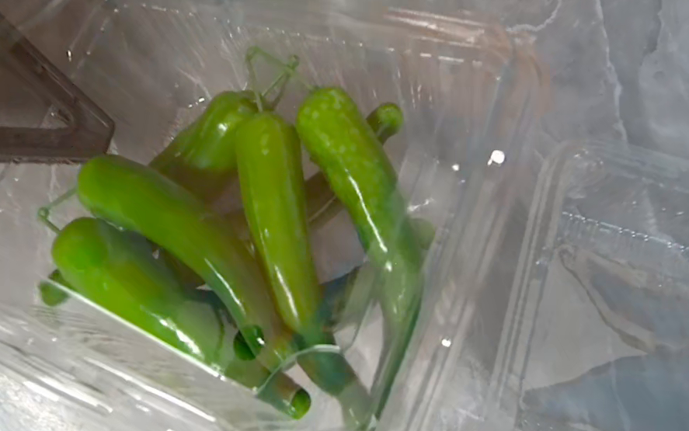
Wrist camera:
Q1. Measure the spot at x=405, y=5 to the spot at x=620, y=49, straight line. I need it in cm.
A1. 11.0

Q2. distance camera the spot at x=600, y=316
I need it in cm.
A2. 24.2

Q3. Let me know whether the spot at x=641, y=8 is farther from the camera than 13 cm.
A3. Yes

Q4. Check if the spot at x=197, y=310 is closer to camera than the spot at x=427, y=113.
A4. Yes

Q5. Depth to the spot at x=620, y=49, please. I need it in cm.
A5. 26.4

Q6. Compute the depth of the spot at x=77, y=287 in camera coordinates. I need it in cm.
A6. 16.4

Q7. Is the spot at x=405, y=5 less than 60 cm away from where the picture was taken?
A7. Yes

